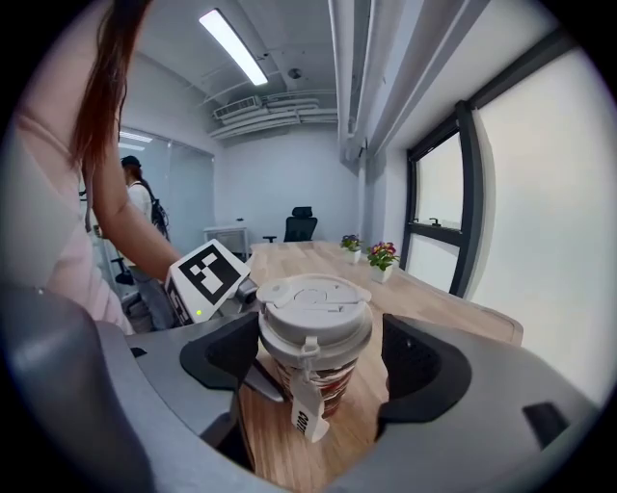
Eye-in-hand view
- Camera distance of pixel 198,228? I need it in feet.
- Around 8.2 feet.
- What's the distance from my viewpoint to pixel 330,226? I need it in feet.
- Around 9.0 feet.
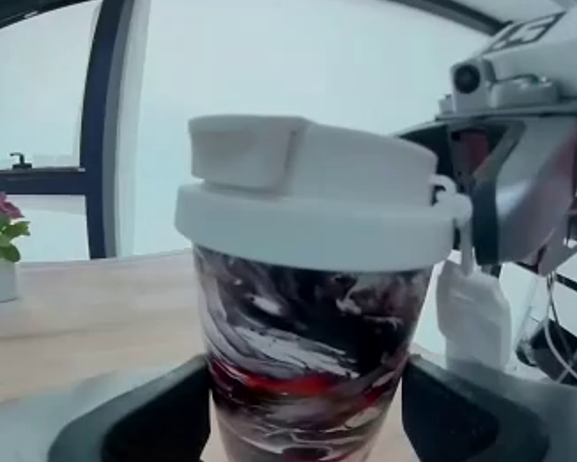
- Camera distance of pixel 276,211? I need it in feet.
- Around 0.2 feet.
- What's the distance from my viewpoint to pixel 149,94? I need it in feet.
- Around 2.9 feet.
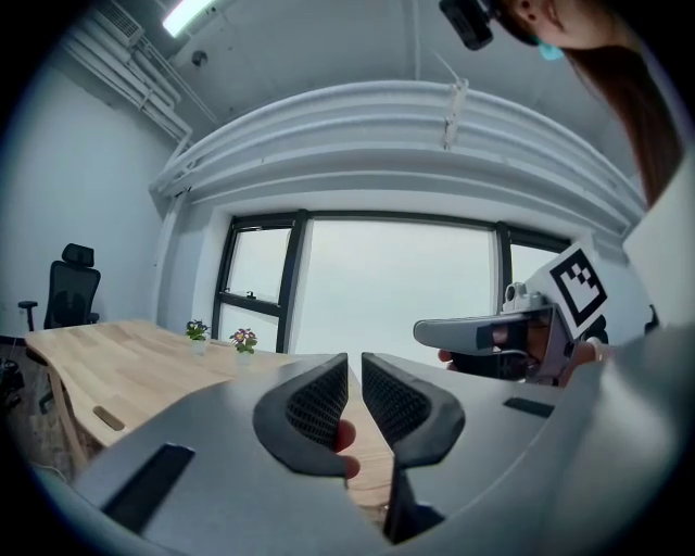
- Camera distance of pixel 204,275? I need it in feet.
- Around 4.4 feet.
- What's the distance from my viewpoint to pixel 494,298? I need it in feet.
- Around 3.3 feet.
